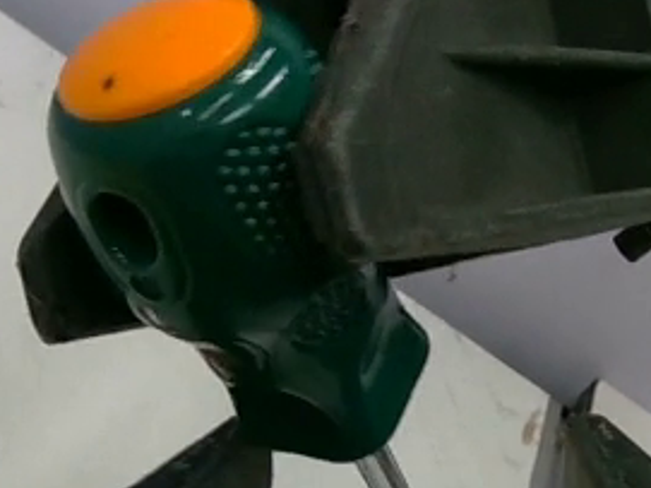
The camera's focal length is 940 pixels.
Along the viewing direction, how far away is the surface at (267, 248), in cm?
Roughly 9.1 centimetres.
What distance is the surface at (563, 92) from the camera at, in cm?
Around 12.7 centimetres.
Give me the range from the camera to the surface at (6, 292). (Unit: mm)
Close to 525 millimetres.
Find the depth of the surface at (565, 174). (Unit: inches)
About 4.8 inches.
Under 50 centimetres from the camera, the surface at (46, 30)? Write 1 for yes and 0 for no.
0
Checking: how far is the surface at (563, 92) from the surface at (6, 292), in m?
The distance is about 0.448 metres.
